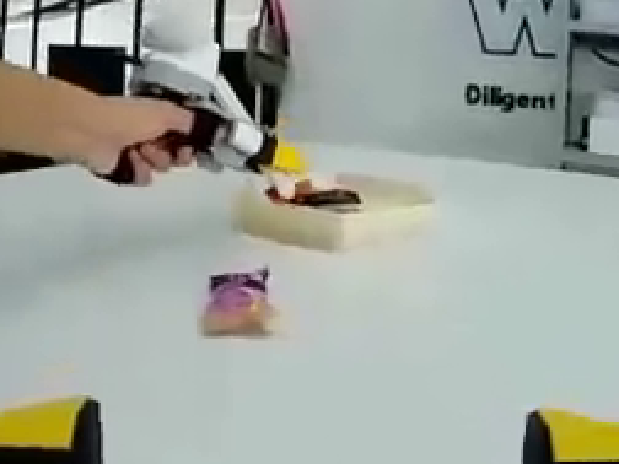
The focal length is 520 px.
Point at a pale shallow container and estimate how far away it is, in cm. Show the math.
Location: (266, 219)
Edges: (234, 213), (433, 213)
Apparent size = 433 - 234 = 199 px
Physical size ≈ 18.3 cm
Depth = focal length × physical size / apparent size = 520 × 18.3 / 199 = 47.8 cm
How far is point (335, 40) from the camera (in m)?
2.84
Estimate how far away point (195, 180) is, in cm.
75.5
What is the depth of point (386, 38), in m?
2.73
